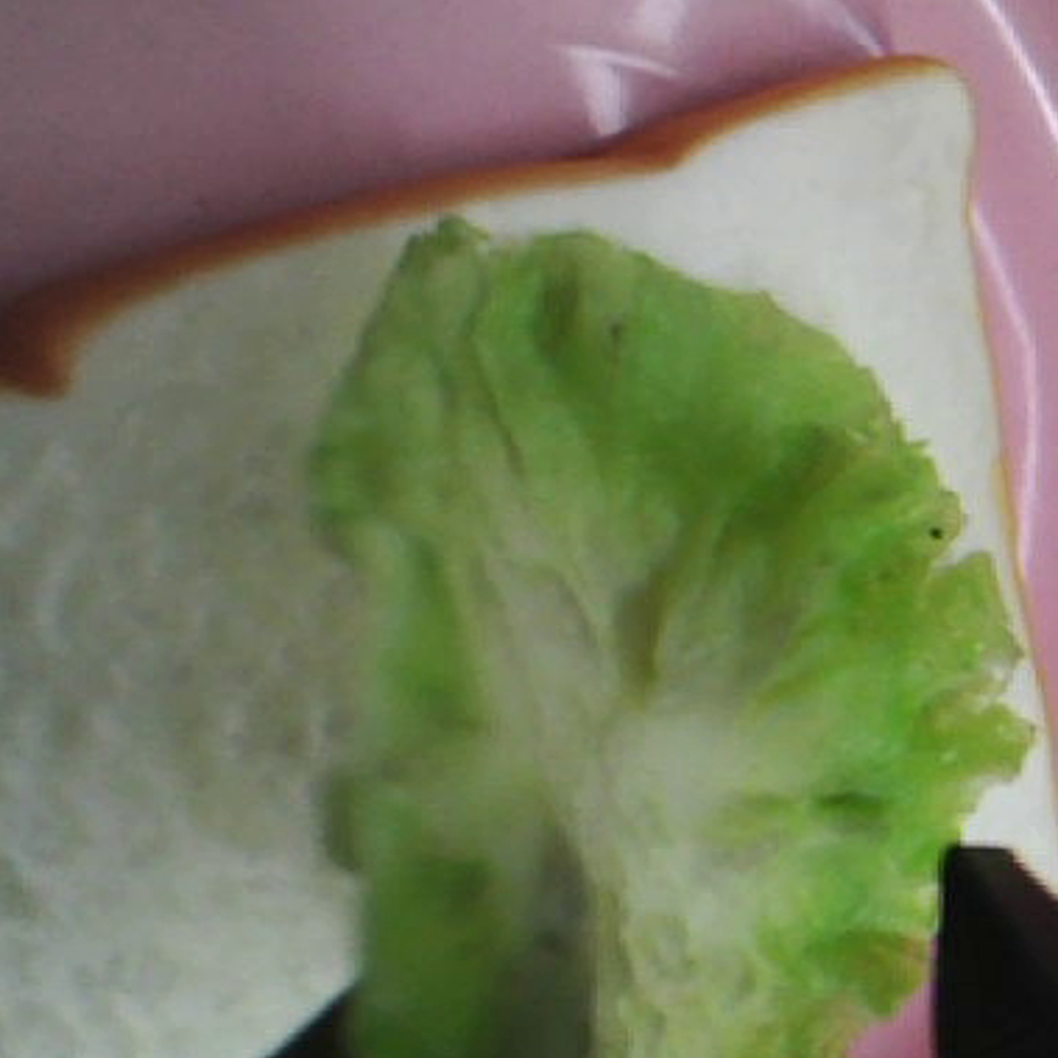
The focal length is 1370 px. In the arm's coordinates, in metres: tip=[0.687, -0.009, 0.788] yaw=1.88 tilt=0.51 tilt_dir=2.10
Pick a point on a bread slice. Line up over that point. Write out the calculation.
Bread slice: pixel (99, 626)
Where the gripper would land: (572, 806)
Offset right in the image ≈ -0.045 m
Offset up in the image ≈ 0.027 m
Image right, in the arm's axes = (cos(yaw), sin(yaw)) = (cos(1.88), sin(1.88)) = (-0.304, 0.953)
Image up, in the arm's axes = (-sin(yaw), cos(yaw)) = (-0.953, -0.304)
Move = offset right × image right + offset up × image up = -0.045 × (-0.304, 0.953) + 0.027 × (-0.953, -0.304) = (-0.012, -0.051) m
Target = tip + move = (0.687, -0.009) + (-0.012, -0.051) = (0.675, -0.060) m
Length of the move = √((-0.012)² + (-0.051)²) = 0.052 m
Lined up to begin with (within 0.02 m)? 0.052 ≥ 0.02, so no
